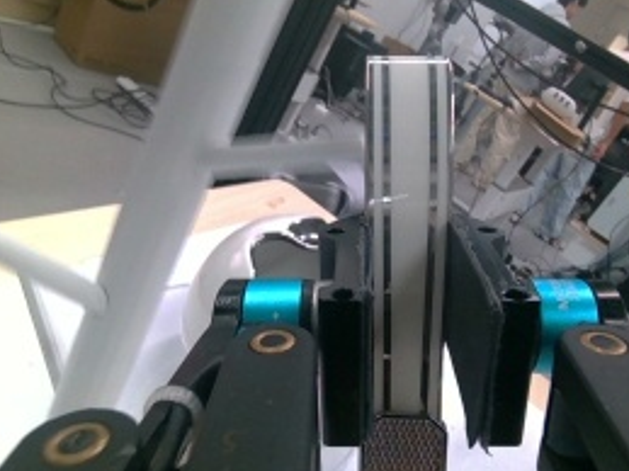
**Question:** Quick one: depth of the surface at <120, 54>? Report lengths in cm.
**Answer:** About 240.5 centimeters

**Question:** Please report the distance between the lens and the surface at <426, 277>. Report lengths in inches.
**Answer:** About 3.9 inches

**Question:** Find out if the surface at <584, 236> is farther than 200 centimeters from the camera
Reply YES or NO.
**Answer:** YES

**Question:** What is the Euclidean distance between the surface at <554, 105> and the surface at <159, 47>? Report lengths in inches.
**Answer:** About 71.4 inches

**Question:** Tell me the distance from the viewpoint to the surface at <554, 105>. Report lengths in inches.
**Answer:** About 92.1 inches

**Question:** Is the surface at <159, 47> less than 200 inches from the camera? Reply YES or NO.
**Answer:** YES

